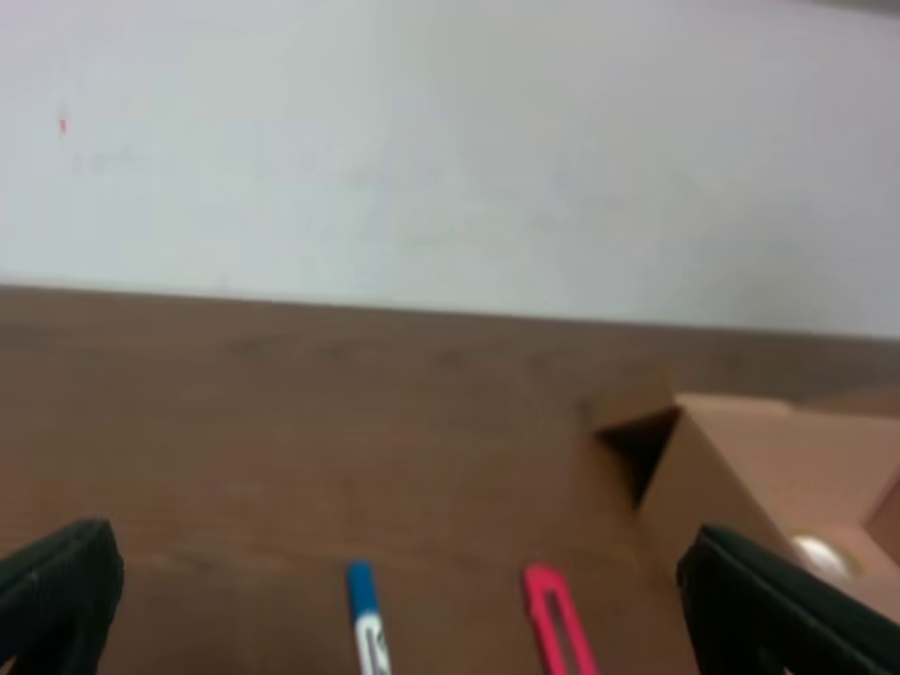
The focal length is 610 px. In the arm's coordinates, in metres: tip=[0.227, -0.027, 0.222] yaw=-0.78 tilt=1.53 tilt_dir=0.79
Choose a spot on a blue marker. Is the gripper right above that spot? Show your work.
Blue marker: pixel (360, 580)
Spot straight below the gripper: below the picture
Offset right in the picture: about 0.009 m
Offset up in the picture: about 0.175 m
Picture right, in the arm's axes = (cos(yaw), sin(yaw)) = (cos(-0.78), sin(-0.78)) = (0.711, -0.703)
Picture up, in the arm's axes = (-sin(yaw), cos(yaw)) = (0.703, 0.711)
Move = offset right * picture right + offset up * picture up = 0.009 * (0.711, -0.703) + 0.175 * (0.703, 0.711) = (0.129, 0.118) m
Goal = tip + move = (0.227, -0.027) + (0.129, 0.118) = (0.356, 0.091) m
Distance to move = sqrt(0.129^2 + 0.118^2) = 0.175 m
Lined up (within 0.02 m)? 0.175 >= 0.02, so no
